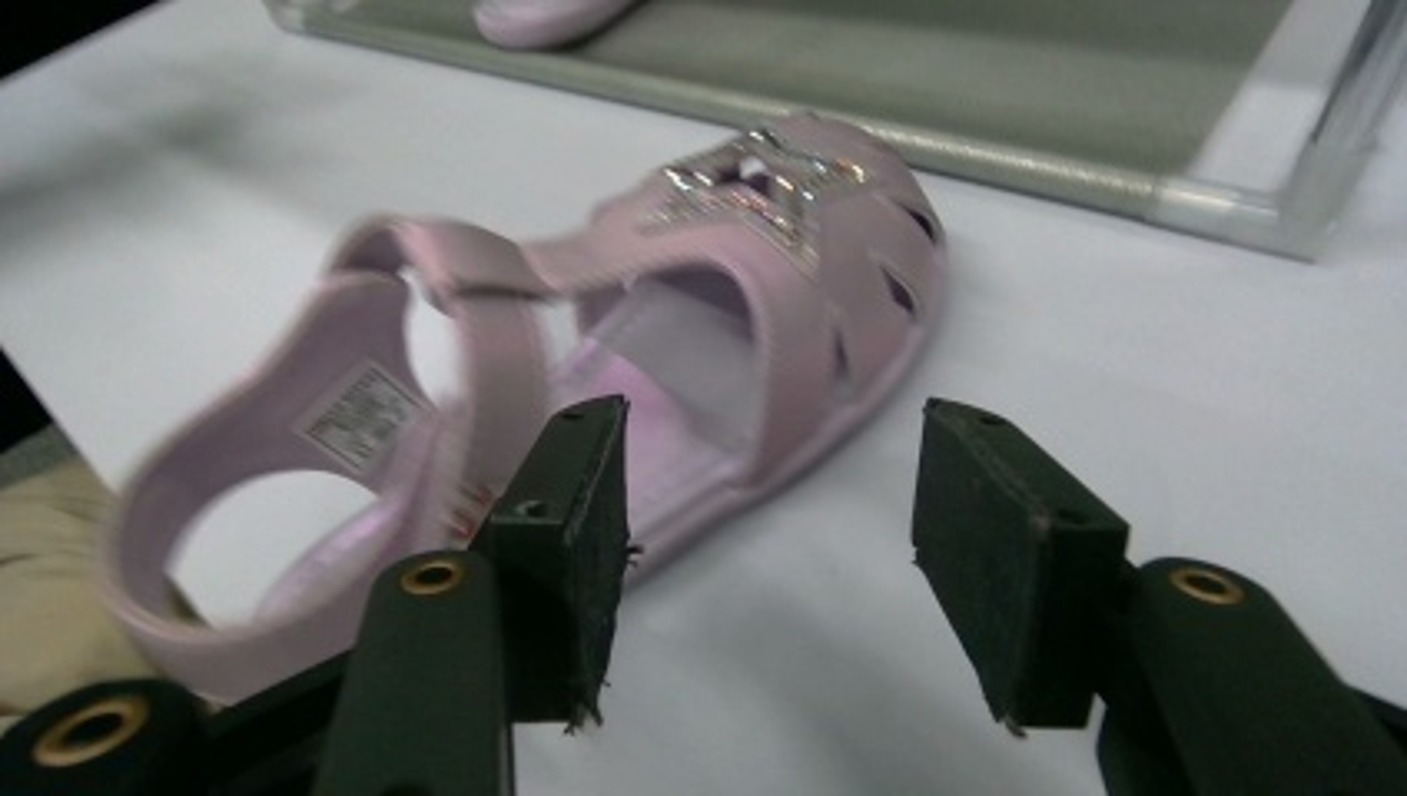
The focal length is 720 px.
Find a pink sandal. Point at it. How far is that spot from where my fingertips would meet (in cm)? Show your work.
Where the fingertips would meet: at (759, 453), depth ≈ 11.2 cm
Pink sandal: at (774, 333), depth ≈ 13.2 cm
Ahead = object depth − fingertip depth = 13.2 − 11.2 = 2.0 cm
Right of the fingertips ≈ 0.5 cm
Down from the fingertips ≈ -2.1 cm
Total distance = √(ahead² + right² + down²) = √(2.0² + 0.5² + (-2.1)²) = 2.9 cm
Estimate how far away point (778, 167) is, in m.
0.154
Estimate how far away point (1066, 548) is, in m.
0.067
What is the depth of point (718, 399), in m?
0.172
